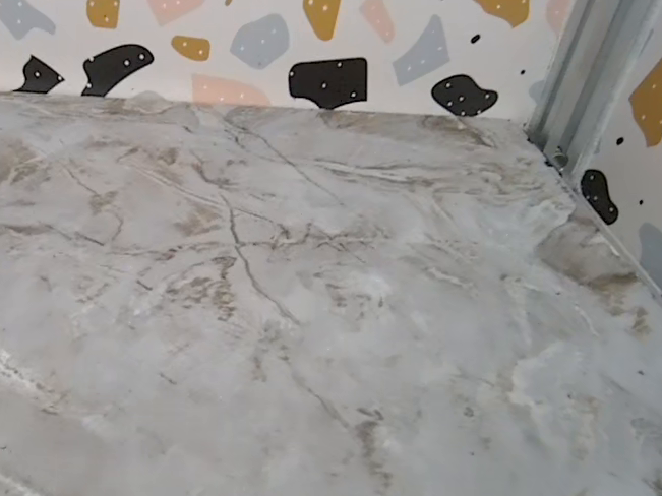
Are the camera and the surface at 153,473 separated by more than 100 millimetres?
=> yes
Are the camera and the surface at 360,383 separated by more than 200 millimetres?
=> yes
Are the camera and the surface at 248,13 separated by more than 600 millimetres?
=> no
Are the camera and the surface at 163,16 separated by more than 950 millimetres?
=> no
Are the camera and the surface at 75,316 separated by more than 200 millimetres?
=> yes
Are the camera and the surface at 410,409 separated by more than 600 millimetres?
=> no
